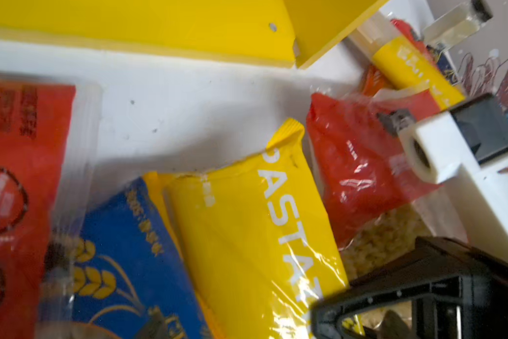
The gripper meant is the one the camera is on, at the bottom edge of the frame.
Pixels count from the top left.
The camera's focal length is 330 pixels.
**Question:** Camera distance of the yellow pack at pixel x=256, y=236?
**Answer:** Roughly 17.6 centimeters.

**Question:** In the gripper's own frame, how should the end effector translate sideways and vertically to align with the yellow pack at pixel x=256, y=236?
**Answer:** 0.9 centimeters left, 3.5 centimeters down.

